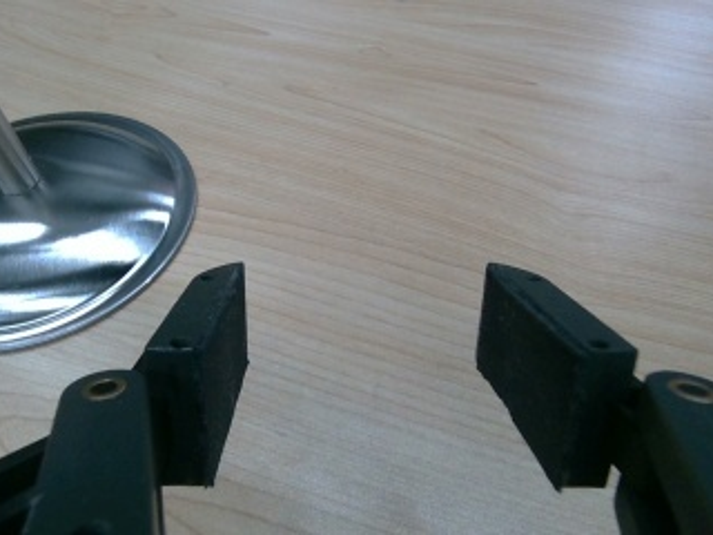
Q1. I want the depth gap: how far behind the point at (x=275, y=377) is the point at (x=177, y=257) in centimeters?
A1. 2.9 cm

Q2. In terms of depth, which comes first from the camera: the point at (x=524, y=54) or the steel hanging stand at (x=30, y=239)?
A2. the steel hanging stand at (x=30, y=239)

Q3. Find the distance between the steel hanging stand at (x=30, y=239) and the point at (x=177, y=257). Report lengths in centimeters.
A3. 6.2 cm

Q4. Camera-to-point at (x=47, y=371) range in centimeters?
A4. 17.2 cm

